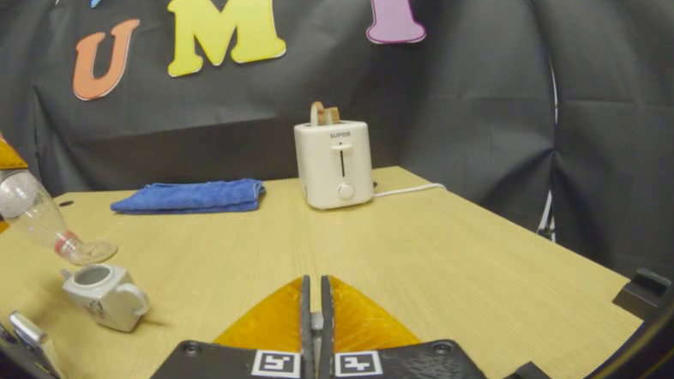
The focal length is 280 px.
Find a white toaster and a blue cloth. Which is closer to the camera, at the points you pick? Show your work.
White toaster: at (333, 144), depth ~ 48.8 cm
Blue cloth: at (230, 195), depth ~ 56.6 cm
Compare the depths: 48.8 < 56.6
Closer to the camera: white toaster
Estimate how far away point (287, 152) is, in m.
0.764
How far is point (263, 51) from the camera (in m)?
0.699
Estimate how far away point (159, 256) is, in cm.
35.8
